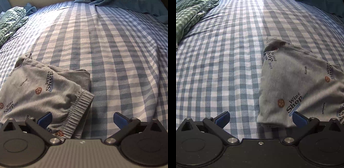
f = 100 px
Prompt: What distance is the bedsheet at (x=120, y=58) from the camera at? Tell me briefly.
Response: The depth is 264mm.

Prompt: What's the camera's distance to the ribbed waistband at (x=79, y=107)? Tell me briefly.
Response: 162mm or so.

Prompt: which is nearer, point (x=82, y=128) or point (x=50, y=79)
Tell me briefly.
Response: The nearer one is point (x=82, y=128).

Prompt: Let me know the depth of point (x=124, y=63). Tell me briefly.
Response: It's 254mm away.

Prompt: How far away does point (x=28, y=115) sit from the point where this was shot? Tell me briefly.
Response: Around 172mm.

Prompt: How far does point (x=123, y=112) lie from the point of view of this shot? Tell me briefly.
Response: About 188mm from the camera.

